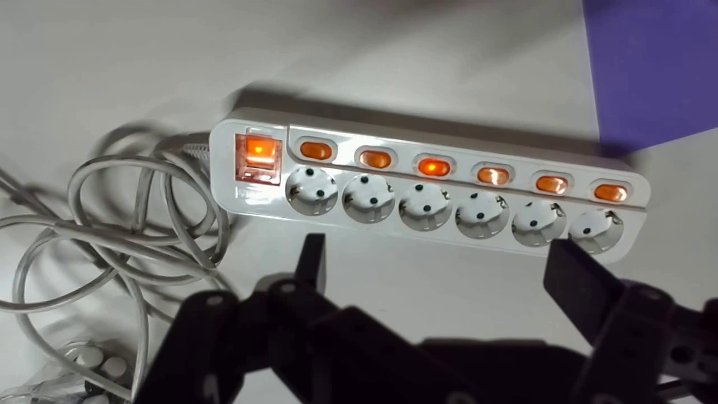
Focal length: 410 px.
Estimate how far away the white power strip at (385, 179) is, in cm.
29.2
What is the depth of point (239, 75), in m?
0.305
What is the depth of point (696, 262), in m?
0.358
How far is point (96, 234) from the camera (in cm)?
33.5
